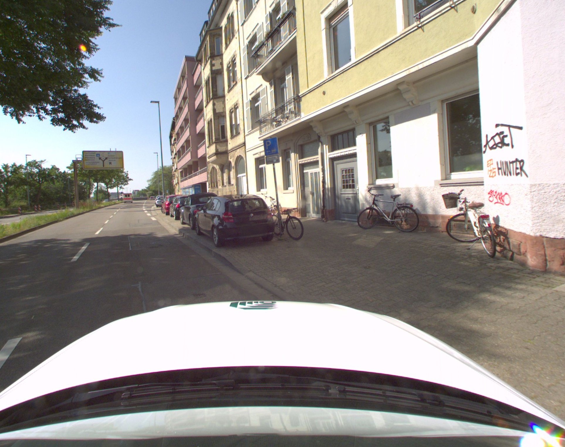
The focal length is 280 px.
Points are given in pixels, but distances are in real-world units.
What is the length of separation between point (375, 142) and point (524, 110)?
17.8 ft

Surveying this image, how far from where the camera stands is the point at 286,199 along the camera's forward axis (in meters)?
14.4

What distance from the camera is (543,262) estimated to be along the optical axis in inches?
184

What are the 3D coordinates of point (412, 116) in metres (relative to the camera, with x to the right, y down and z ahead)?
(3.55, -2.95, 8.12)

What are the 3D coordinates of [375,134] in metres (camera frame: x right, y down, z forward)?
(3.08, -2.98, 9.81)

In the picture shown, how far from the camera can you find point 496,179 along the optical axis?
5.56 m

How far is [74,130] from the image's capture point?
9.53 m

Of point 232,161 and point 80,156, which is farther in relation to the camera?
point 80,156

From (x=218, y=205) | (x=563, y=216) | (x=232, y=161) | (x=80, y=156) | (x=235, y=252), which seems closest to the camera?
(x=563, y=216)

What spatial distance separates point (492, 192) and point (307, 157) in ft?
25.2

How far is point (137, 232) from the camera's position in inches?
496

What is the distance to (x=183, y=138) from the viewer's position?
3594 cm

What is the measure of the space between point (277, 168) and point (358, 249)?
9105 mm

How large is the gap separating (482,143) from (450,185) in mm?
1727

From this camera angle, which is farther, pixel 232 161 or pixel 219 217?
pixel 232 161

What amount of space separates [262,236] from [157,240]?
4.04m

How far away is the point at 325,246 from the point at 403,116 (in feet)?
14.6

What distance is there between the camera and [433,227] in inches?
317

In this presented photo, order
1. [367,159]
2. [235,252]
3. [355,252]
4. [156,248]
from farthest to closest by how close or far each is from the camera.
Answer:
1. [367,159]
2. [156,248]
3. [235,252]
4. [355,252]

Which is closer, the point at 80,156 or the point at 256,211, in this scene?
the point at 256,211

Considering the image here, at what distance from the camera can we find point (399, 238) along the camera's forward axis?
24.9ft

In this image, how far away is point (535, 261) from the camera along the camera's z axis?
4739 millimetres

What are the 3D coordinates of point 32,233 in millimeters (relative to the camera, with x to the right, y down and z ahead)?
(-12460, 550, 12904)
